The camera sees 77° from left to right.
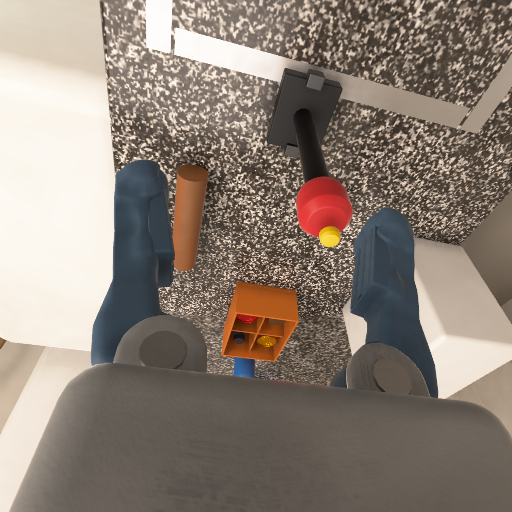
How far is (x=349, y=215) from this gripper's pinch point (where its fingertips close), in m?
0.22

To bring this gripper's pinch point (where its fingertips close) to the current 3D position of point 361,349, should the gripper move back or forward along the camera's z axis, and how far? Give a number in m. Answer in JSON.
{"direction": "back", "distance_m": 0.046}

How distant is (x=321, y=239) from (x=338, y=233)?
17 millimetres

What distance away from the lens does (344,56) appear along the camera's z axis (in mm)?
472

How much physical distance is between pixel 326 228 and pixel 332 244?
0.02 meters

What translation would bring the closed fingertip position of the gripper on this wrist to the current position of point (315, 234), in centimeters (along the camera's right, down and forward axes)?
(5.7, -0.4, 21.3)

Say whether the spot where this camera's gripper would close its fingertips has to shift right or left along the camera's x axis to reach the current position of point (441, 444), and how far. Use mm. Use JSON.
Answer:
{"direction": "right", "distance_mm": 23}

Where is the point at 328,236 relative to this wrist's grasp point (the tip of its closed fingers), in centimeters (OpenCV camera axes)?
(6.3, 0.0, 17.9)

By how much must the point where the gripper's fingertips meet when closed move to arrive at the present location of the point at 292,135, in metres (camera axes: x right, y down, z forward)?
(0.055, -0.180, 0.406)

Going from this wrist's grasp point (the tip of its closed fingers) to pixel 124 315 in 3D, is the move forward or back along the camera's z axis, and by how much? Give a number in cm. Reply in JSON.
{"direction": "back", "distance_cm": 5.2}

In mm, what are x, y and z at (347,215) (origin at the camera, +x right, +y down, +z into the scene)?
(91, -40, 319)

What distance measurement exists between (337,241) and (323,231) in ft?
0.05

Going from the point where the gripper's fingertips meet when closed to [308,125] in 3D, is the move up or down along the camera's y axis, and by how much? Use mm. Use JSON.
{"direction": "up", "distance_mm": 166}

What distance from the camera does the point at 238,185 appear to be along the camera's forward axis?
63.1cm

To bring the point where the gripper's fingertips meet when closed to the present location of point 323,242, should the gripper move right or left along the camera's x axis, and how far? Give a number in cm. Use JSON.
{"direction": "right", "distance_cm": 6.0}

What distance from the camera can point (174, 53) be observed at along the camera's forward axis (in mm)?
472

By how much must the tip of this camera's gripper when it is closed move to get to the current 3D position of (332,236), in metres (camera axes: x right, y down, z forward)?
(0.067, 0.000, 0.179)

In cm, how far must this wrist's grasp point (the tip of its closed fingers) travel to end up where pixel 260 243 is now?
62.0

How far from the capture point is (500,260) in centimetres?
101.7

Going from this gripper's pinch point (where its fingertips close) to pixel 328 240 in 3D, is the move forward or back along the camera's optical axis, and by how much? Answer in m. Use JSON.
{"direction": "forward", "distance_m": 0.183}
